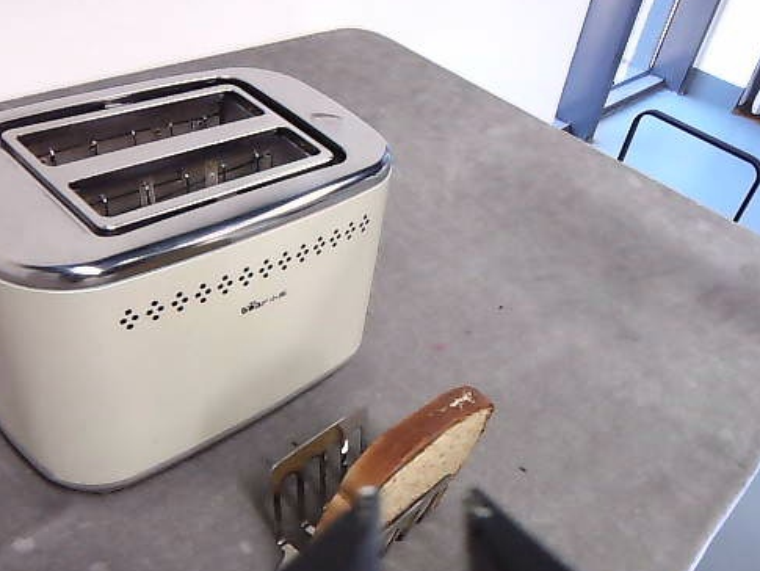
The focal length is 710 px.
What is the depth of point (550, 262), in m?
0.725
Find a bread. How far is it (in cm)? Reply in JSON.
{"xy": [422, 446], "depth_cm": 33.6}
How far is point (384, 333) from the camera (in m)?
0.600
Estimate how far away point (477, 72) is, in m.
1.427
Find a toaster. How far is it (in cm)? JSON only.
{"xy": [144, 306], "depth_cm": 34.9}
